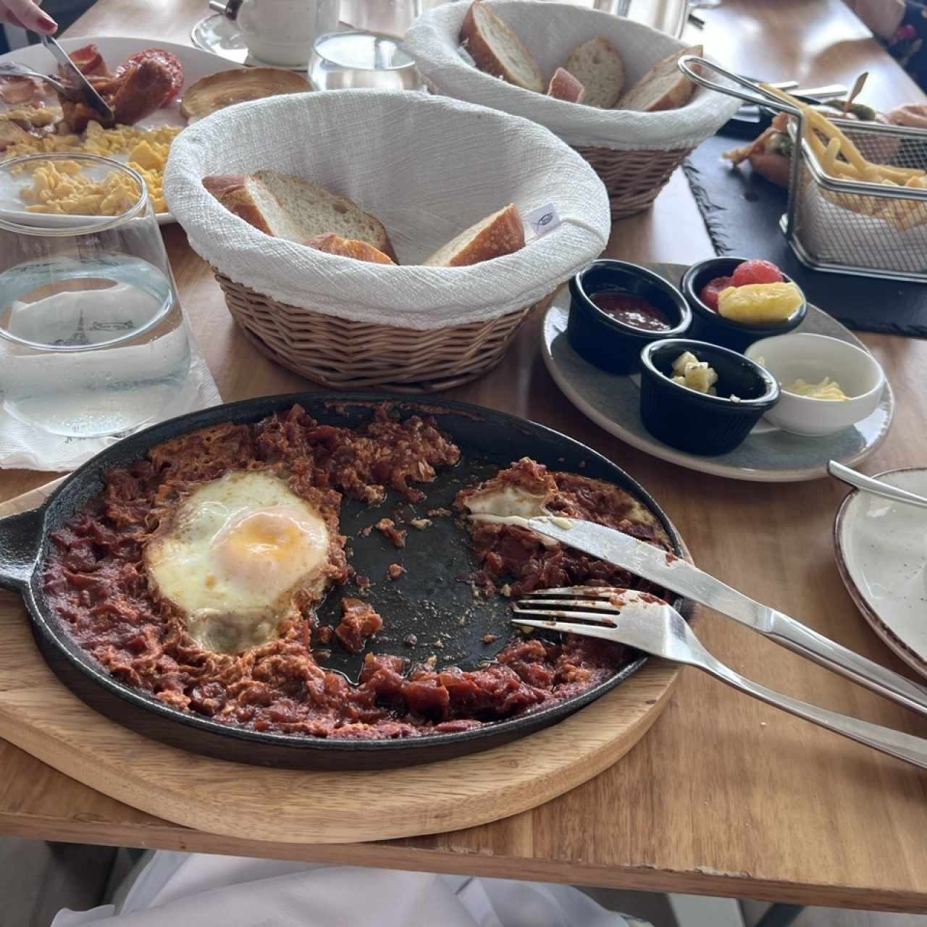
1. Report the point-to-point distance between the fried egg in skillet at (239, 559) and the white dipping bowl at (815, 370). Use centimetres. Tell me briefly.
approx 30.5 centimeters
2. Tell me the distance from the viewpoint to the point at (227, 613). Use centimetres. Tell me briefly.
Close to 50.9 centimeters.
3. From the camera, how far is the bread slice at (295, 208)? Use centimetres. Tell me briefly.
Its depth is about 66.3 centimeters.
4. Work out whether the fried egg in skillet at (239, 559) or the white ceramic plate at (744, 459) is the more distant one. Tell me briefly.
The white ceramic plate sits farther back.
